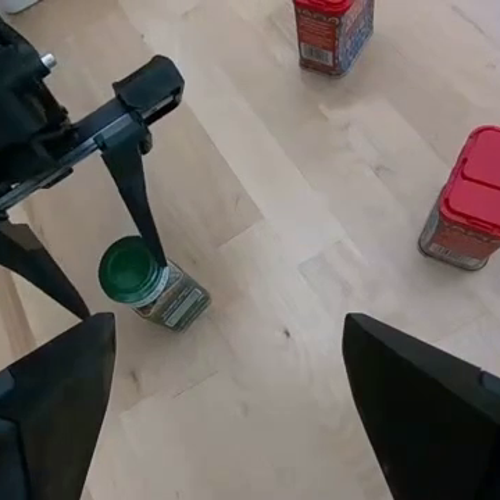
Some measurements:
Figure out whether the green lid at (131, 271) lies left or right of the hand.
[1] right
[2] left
2
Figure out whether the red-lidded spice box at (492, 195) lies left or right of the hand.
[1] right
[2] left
1
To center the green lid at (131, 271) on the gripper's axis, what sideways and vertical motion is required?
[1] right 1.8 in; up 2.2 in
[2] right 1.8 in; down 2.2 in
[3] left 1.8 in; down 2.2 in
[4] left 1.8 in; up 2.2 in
3
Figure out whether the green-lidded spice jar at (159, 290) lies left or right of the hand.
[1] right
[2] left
2
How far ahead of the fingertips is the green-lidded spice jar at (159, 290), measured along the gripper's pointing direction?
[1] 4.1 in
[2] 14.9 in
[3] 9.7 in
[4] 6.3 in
4
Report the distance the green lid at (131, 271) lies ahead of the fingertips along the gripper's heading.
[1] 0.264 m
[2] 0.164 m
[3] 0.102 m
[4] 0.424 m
2
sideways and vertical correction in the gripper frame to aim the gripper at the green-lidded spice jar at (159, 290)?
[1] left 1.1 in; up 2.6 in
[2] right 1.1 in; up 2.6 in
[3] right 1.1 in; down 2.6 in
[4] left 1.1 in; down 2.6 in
4
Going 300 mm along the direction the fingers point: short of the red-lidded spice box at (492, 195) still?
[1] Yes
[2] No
2
